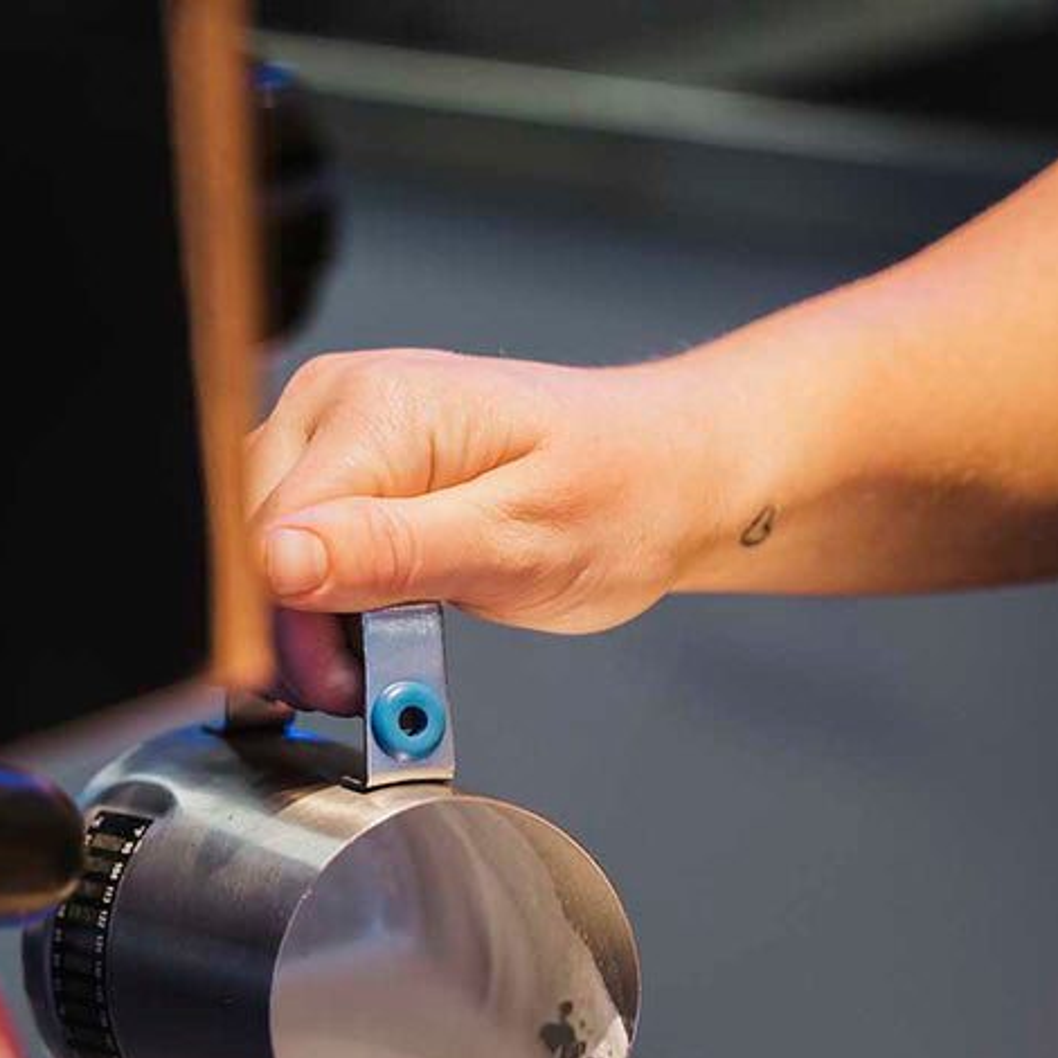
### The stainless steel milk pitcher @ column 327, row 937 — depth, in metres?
0.819 m

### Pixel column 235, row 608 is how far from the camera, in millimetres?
575 mm

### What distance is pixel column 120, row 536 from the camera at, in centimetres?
56.1 cm

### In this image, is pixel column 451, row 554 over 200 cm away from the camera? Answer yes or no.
No

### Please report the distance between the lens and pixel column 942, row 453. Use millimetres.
1015 mm

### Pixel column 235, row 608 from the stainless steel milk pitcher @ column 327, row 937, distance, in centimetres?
24.6 cm

